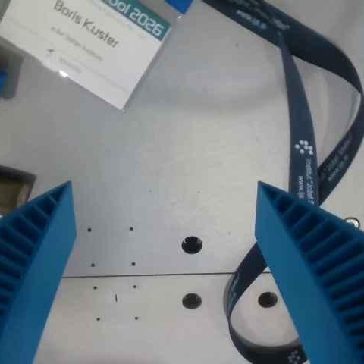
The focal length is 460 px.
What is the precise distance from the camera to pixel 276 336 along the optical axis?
44.4cm

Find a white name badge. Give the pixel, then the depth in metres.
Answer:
(85,42), 0.326 metres

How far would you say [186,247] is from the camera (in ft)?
1.31

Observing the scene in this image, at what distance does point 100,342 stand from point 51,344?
47 mm

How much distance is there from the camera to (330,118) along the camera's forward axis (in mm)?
356

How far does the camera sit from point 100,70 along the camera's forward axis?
334 millimetres

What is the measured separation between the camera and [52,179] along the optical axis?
369 millimetres

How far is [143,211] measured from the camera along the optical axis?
38.4 centimetres

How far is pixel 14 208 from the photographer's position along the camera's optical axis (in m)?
0.37

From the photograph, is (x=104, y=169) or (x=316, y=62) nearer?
(x=316, y=62)

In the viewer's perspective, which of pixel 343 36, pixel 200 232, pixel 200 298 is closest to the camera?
pixel 343 36

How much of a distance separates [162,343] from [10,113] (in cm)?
25.4

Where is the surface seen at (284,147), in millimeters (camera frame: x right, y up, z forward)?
(80, 27, 365)

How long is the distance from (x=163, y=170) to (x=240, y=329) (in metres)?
0.18

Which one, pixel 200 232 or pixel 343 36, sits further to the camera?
pixel 200 232

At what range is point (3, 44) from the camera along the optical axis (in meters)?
0.33

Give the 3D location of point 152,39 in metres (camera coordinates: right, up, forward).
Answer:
(-0.021, 0.101, 0.327)

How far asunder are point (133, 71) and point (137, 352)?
0.888 ft

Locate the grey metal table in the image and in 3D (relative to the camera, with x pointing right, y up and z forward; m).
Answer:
[173, 136], at (-0.007, 0.035, 0.358)
